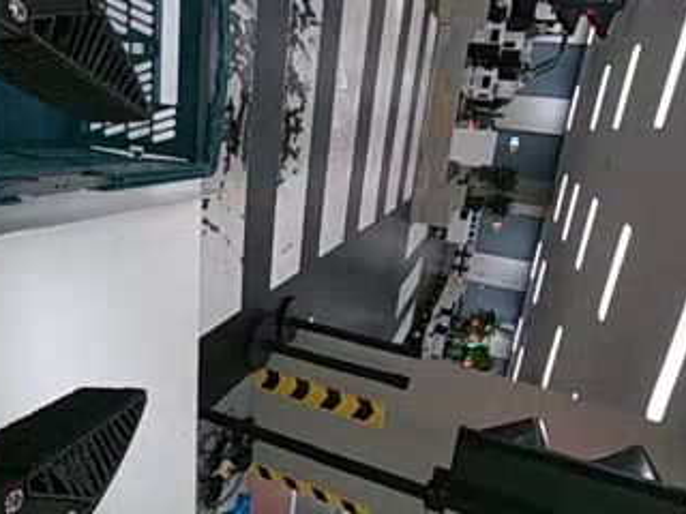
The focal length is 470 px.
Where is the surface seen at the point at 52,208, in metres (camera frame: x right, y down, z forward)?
(-0.266, -0.044, 0.411)

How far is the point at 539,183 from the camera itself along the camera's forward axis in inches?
573.04

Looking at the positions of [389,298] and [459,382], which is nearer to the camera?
[459,382]

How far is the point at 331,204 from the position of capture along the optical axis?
11.256 feet

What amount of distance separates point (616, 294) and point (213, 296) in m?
5.250

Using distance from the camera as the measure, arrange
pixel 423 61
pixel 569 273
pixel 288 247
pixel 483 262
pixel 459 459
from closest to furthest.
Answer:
pixel 459 459, pixel 288 247, pixel 423 61, pixel 569 273, pixel 483 262

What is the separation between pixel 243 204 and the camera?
7.427ft

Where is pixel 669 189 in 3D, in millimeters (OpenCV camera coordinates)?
(3213, -667, 4687)

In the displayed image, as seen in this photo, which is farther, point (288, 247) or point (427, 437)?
point (288, 247)

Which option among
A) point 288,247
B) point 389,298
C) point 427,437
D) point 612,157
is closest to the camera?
point 427,437

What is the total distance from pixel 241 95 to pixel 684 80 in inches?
200.42

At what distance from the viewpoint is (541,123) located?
14136mm

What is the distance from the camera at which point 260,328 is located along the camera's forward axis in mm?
2656

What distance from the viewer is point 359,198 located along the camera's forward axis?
4.067m

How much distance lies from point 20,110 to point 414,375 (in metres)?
2.846

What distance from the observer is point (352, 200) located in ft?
12.790

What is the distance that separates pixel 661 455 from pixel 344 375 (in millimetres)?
1700

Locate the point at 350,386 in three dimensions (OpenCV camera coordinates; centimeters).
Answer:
(4.1, 76.8, 276.0)

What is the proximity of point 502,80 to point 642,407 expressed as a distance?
6.813m

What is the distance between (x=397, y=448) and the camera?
2.543 metres

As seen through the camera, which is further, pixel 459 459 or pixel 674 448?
pixel 674 448

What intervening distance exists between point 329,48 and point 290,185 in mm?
893

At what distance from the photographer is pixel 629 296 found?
17.109 ft
